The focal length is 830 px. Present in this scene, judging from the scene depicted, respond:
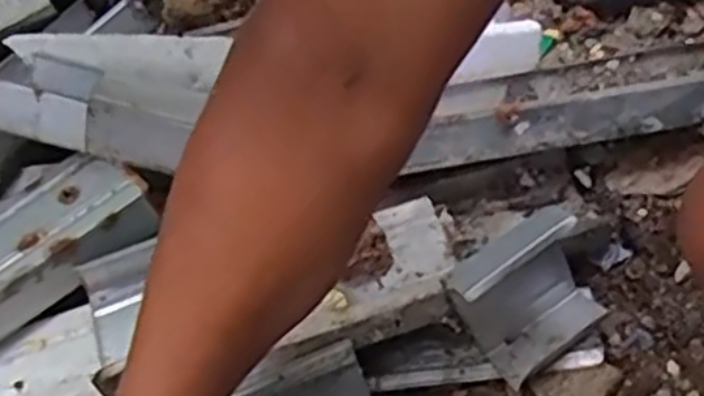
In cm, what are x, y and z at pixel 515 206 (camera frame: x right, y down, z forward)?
(11.5, 0.6, 58.9)

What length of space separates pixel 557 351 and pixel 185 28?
38.1cm

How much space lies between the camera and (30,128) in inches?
20.54

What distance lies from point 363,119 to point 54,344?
0.30m

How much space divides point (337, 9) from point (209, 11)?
40.4 cm

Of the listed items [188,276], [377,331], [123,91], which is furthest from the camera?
[123,91]

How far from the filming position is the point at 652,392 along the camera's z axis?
526 millimetres

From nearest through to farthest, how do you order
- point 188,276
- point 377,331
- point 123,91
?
point 188,276, point 377,331, point 123,91

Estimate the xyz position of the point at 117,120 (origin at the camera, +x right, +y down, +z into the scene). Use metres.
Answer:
(-0.144, -0.048, 0.513)

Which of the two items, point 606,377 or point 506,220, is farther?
point 506,220

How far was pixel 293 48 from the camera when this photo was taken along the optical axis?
12.42 inches

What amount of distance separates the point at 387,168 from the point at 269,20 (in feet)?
0.25

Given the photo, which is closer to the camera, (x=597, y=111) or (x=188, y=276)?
(x=188, y=276)

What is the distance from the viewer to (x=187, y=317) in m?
0.36

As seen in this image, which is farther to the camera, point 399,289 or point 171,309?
point 399,289

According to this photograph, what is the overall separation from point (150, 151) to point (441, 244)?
196mm

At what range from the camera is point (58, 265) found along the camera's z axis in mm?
504

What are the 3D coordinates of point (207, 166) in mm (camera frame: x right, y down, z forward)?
(-57, -13, 328)

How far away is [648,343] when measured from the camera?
53.8 centimetres

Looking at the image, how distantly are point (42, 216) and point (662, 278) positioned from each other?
403 millimetres

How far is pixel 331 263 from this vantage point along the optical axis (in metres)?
0.36

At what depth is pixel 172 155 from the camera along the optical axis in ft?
1.76

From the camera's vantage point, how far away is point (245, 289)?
344 mm
